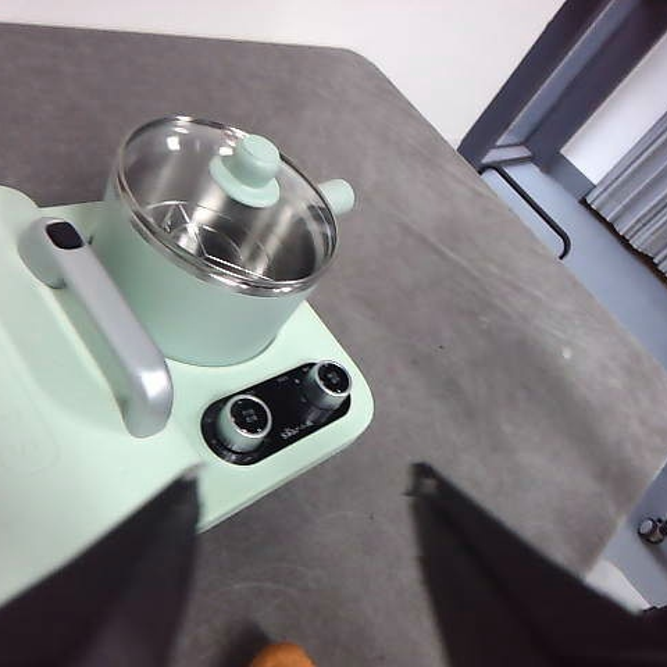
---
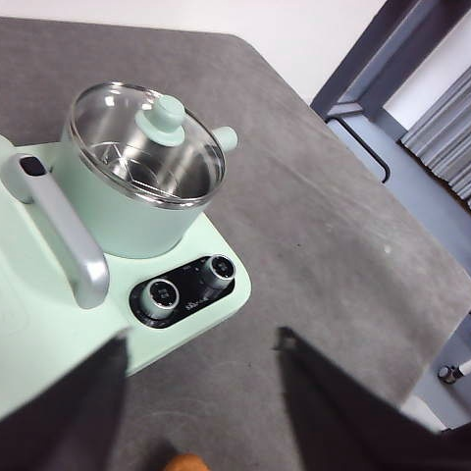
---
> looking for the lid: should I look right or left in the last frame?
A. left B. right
A
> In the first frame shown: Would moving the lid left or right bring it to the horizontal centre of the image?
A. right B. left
A
